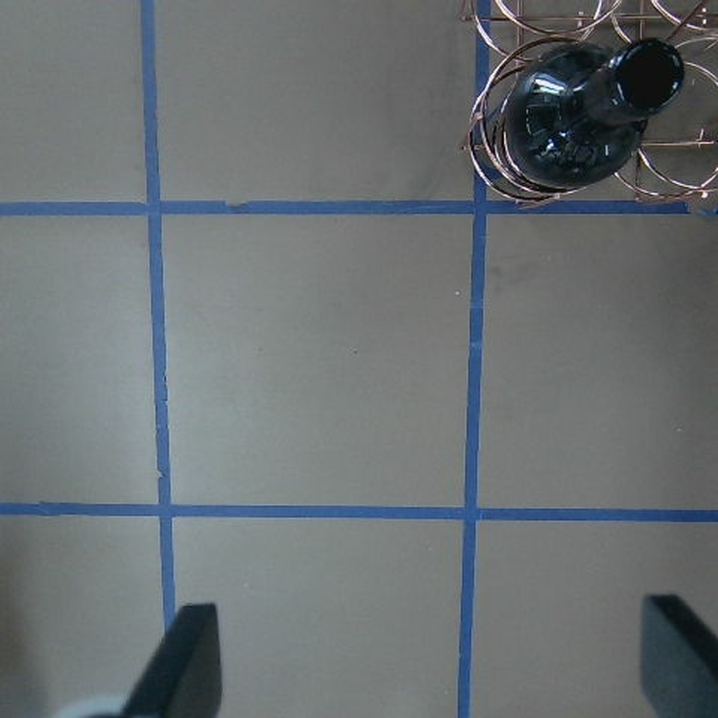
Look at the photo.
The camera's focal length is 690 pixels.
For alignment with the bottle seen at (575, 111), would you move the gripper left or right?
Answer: Going by the photo, right.
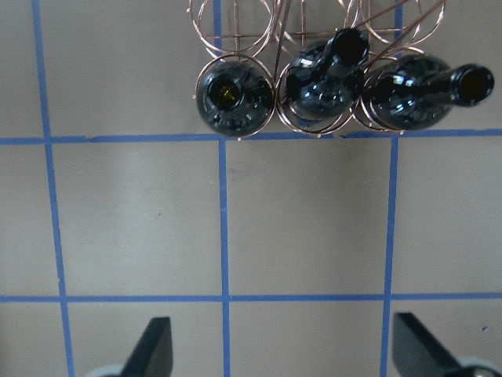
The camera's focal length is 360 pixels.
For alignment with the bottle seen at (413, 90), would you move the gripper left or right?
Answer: Going by the photo, right.
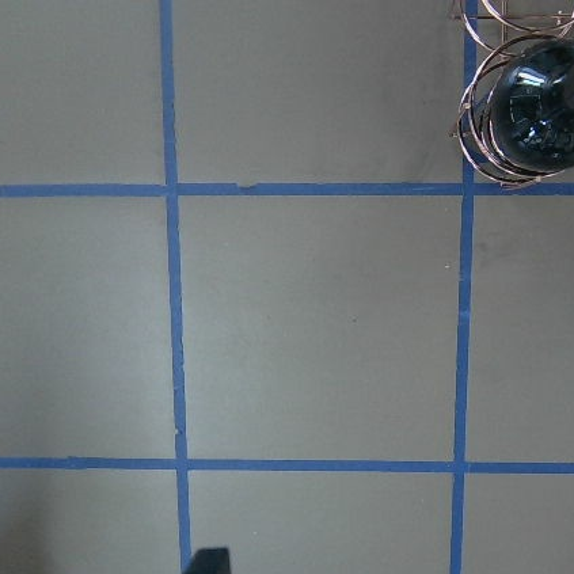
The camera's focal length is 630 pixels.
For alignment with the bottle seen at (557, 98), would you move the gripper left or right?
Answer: Going by the photo, right.
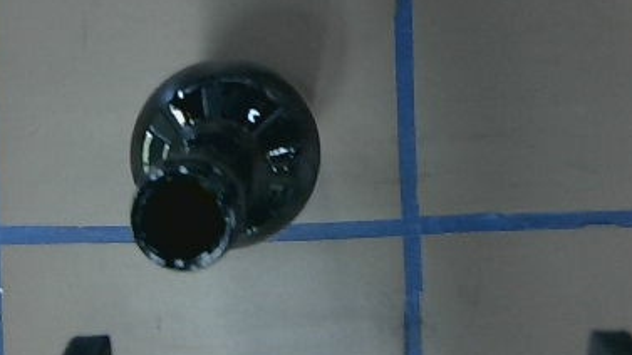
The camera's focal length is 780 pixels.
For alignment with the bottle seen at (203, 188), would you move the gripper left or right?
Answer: Going by the photo, left.
